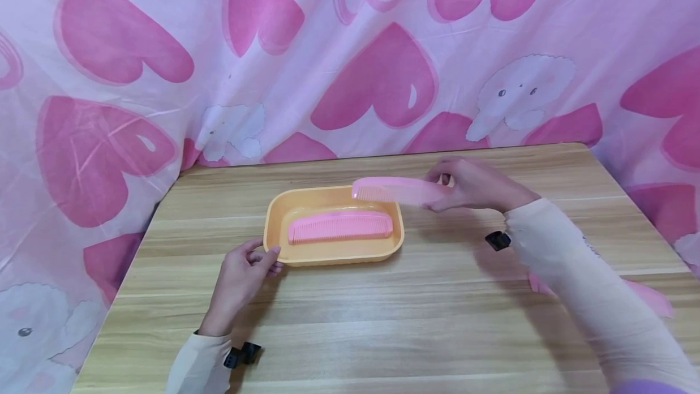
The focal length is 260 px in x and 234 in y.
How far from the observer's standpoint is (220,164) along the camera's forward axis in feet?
2.10

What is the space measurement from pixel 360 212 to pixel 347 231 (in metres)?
0.05

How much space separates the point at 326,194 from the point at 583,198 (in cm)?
52.0

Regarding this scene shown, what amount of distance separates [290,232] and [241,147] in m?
0.26

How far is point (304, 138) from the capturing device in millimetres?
582

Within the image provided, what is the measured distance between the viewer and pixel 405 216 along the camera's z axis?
0.54m

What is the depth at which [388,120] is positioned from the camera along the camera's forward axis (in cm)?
56.3

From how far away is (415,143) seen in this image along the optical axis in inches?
24.29

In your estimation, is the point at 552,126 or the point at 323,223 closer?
the point at 323,223

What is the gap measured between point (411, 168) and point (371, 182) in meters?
0.21

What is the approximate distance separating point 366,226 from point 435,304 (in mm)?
184

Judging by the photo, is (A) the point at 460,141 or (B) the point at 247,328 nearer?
(B) the point at 247,328

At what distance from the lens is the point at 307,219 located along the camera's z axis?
49.5cm

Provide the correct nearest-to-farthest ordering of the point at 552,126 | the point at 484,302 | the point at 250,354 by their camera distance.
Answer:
the point at 250,354 < the point at 484,302 < the point at 552,126

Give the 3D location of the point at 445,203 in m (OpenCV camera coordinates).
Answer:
(0.144, 0.011, 0.397)

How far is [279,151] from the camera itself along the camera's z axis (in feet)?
2.00

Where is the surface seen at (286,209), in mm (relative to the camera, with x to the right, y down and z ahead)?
(-132, 28, 547)

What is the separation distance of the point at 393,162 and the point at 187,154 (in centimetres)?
48.0

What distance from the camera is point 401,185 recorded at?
446 mm

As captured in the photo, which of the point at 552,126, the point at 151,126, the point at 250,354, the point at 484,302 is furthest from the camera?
the point at 552,126

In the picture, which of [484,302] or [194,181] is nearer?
[484,302]

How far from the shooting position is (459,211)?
549mm

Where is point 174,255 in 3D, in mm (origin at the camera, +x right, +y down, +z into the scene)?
(-339, 125, 503)
